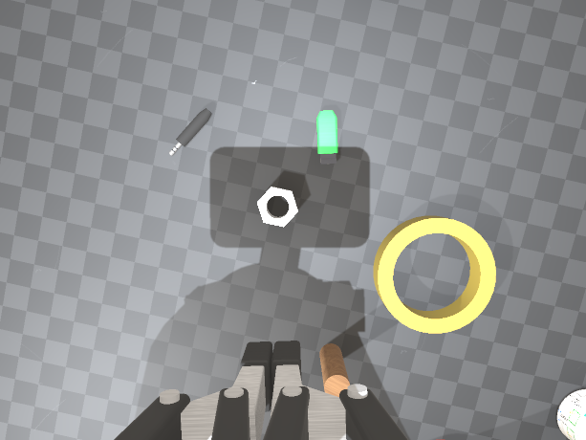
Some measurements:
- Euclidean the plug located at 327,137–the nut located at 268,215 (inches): 3.4
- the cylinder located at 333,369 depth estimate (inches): 14.6
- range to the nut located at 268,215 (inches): 15.7
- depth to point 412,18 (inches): 15.8
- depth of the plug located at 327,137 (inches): 15.9
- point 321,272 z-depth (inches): 16.6
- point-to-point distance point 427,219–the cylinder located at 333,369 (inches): 5.9
